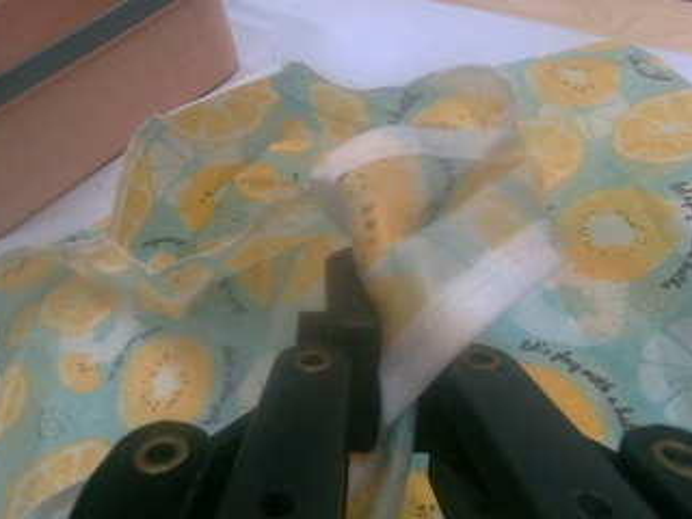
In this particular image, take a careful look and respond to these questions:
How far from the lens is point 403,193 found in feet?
0.319

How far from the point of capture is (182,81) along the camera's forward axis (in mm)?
339

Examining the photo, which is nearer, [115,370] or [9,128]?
[115,370]

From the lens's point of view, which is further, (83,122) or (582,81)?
(83,122)

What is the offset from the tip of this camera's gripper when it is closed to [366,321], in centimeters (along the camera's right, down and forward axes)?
(0.0, 0.4, -3.3)

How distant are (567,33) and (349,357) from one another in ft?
1.112

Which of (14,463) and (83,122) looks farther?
(83,122)

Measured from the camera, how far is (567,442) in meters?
0.056

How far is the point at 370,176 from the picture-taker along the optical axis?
0.103 meters

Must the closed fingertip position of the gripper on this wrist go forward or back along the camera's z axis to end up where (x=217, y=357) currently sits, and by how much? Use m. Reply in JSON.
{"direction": "forward", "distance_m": 0.068}

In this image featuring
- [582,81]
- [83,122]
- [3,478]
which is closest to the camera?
[3,478]

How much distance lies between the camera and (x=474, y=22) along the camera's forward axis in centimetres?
35.5

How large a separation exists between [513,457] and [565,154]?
0.650 ft

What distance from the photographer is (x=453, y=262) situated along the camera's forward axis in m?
0.081

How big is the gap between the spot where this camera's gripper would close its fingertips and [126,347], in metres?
0.123

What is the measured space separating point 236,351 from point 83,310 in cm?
7.5

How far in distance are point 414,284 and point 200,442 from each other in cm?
4.2

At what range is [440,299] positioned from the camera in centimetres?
7.7

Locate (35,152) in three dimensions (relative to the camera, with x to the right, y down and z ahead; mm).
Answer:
(-196, -68, 286)

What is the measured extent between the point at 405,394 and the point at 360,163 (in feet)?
0.179

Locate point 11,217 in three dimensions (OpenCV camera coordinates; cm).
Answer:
(-21.7, -2.7, 29.4)

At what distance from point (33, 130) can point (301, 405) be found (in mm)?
303

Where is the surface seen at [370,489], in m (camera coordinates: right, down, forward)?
(0.004, 0.040, 0.081)

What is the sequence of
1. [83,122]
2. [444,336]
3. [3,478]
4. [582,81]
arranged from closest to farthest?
[444,336]
[3,478]
[582,81]
[83,122]

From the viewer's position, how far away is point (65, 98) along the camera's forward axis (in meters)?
0.285

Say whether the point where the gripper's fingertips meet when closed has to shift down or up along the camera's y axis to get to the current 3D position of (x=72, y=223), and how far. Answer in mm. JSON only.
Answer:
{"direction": "up", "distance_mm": 29}

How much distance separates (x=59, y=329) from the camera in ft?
0.642
